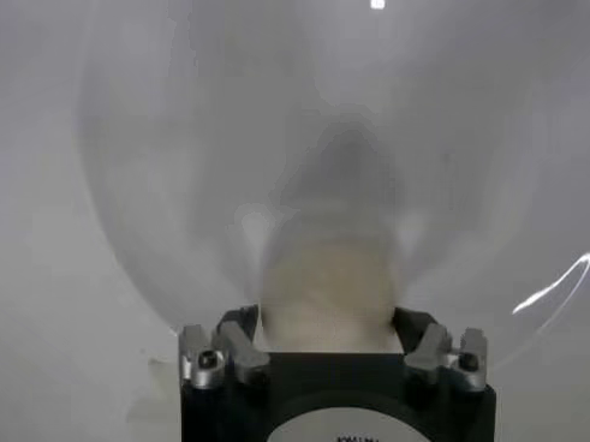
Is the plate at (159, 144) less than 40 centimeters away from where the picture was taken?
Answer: yep
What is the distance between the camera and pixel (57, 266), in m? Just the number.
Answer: 0.243
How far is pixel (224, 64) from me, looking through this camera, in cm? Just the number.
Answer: 23.2
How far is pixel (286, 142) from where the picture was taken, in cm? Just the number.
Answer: 24.1
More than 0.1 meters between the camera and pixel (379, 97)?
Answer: yep
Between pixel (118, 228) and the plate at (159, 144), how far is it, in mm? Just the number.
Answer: 56
